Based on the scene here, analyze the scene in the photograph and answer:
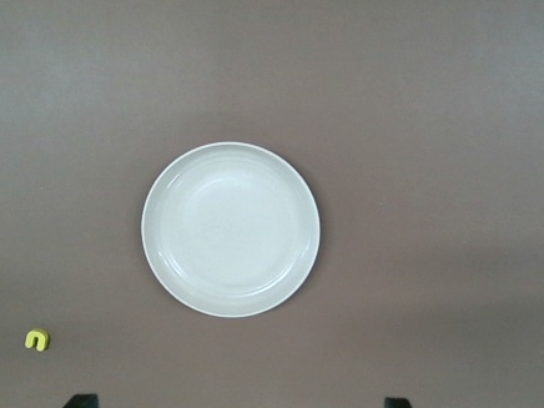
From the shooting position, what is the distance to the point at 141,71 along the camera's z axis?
0.542 metres

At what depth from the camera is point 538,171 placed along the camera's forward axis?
21.42 inches

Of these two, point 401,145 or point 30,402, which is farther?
point 30,402

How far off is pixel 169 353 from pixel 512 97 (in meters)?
0.496

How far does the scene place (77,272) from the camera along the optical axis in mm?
573

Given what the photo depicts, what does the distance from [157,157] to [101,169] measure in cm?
6.6

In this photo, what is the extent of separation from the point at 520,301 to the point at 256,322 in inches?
12.47

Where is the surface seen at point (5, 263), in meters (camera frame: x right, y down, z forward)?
(-0.319, 0.072, 0.574)

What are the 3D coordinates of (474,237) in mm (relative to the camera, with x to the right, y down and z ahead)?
(235, 39, 555)

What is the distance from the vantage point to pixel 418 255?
0.559 metres

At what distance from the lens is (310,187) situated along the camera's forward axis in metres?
0.553

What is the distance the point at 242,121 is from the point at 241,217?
0.353 ft

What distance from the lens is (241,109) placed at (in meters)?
0.544

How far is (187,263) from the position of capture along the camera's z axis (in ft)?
1.837

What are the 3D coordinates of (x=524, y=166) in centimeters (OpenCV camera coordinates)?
(28.6, -4.2, 54.4)

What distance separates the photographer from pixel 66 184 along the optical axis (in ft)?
1.838

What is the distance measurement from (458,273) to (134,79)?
432 millimetres

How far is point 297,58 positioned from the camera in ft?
1.759

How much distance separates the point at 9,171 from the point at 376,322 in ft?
1.522

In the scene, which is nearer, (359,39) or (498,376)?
(359,39)
